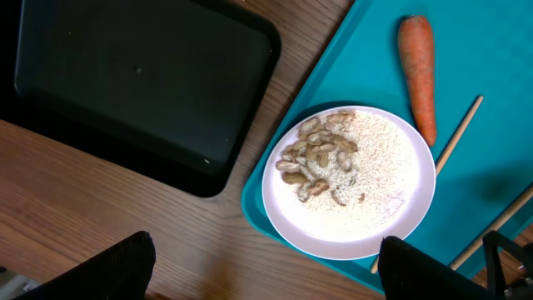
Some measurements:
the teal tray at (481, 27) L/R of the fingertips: right
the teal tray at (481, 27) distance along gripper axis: 209 mm
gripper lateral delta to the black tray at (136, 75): left 139 mm
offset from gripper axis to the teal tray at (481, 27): right 204 mm / up 65 mm
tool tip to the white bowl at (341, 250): 264 mm
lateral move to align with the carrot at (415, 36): right 131 mm
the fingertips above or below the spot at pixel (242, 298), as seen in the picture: above
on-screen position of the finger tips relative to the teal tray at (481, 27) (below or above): below
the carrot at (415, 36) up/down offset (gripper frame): up 58 mm
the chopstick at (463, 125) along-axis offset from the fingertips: 194 mm
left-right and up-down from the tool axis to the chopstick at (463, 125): right 206 mm / down 28 mm
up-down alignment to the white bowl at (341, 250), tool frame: down 180 mm
